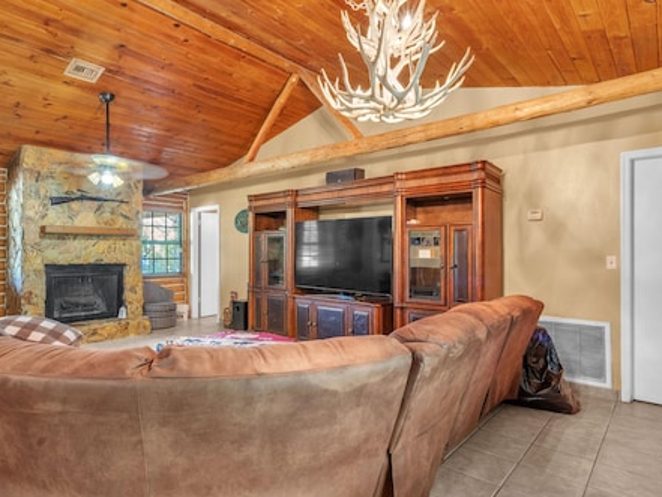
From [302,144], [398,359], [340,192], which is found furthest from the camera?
[302,144]

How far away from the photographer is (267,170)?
5.49m

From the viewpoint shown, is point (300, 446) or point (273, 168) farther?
point (273, 168)

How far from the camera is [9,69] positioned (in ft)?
13.5

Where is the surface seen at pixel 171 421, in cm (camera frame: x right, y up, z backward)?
(-44, -47, -112)

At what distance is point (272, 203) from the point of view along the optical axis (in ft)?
19.2

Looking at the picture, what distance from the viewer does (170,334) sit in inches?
248

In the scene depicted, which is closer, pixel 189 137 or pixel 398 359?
pixel 398 359

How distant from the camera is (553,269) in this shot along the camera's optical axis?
159 inches

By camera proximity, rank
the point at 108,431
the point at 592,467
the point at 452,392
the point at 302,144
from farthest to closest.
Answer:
the point at 302,144 > the point at 592,467 > the point at 452,392 > the point at 108,431

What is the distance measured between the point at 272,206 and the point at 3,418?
480 centimetres

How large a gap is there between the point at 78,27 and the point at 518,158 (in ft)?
14.2

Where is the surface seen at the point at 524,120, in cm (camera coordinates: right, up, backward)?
(168, 111, -383)

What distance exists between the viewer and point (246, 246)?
22.3 ft

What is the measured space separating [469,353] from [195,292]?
6.78m

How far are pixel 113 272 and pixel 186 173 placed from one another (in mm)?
2059

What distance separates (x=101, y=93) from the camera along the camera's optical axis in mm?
4755

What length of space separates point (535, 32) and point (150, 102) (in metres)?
4.19

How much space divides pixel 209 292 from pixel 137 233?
2077 mm

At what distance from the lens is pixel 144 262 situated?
7491 mm

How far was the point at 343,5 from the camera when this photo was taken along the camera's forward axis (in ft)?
10.5

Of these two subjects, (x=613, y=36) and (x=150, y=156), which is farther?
(x=150, y=156)

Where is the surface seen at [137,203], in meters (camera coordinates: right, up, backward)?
(-2.98, 0.68, -6.34)
